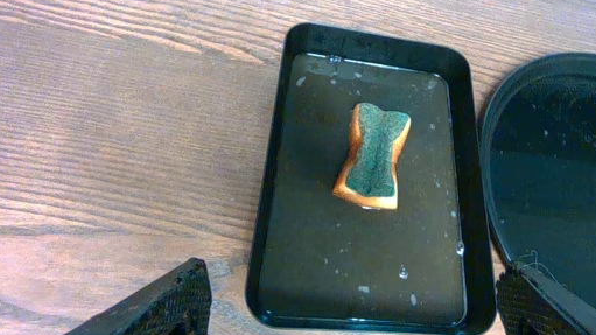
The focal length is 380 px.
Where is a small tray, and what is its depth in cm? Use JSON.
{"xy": [358, 269], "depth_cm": 31.2}
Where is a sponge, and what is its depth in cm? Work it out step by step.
Location: (366, 186)
Edge pixels: (363, 206), (387, 112)
Apparent span = sqrt((387 - 363)^2 + (206 - 112)^2) = 97 px
Physical span: about 8.8 cm
Depth = focal length * physical span / apparent span = 380 * 8.8 / 97 = 34.5 cm
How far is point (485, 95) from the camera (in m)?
0.426
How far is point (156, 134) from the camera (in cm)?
32.9
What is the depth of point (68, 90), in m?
0.329
